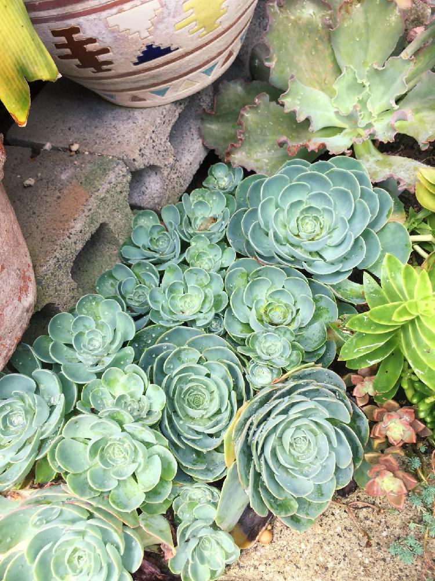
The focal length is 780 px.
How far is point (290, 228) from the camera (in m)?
0.790
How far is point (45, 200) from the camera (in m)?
0.849
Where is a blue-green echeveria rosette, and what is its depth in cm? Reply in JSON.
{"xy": [319, 221], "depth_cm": 78.4}
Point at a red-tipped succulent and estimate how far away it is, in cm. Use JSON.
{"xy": [396, 423], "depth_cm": 73.8}
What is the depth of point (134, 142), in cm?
88.0
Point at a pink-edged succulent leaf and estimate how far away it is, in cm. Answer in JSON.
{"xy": [266, 137], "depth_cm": 91.3}
